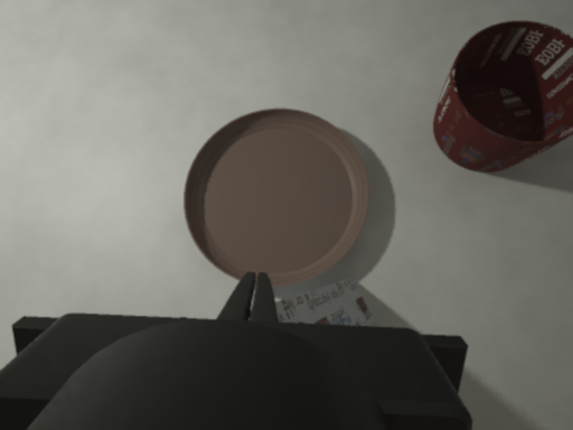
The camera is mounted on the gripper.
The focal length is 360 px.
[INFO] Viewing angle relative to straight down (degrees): 16
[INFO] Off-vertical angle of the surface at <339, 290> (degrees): 22
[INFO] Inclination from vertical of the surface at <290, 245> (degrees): 90
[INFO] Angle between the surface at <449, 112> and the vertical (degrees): 4
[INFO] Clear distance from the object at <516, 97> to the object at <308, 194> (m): 0.07
